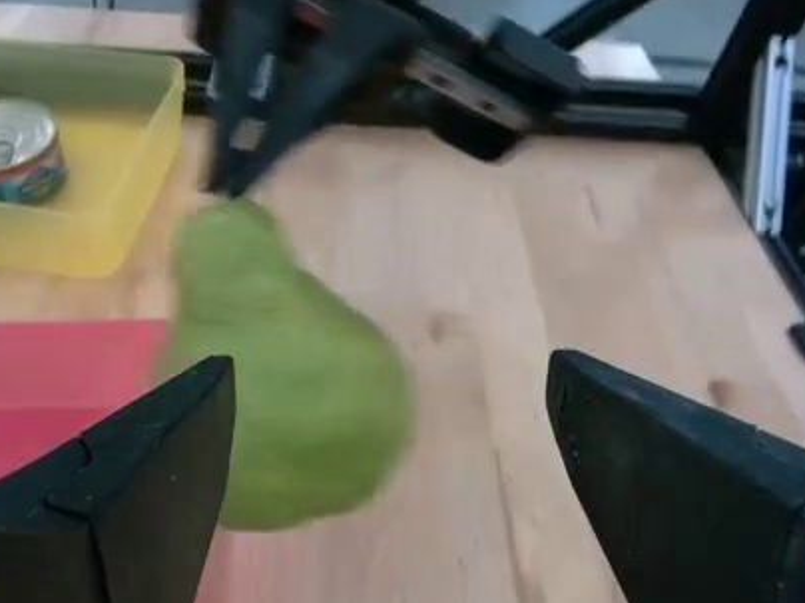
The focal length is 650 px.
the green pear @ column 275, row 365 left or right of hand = left
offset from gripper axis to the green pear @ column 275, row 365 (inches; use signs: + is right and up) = [-0.9, -0.9]
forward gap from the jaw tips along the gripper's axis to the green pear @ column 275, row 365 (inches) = 1.8
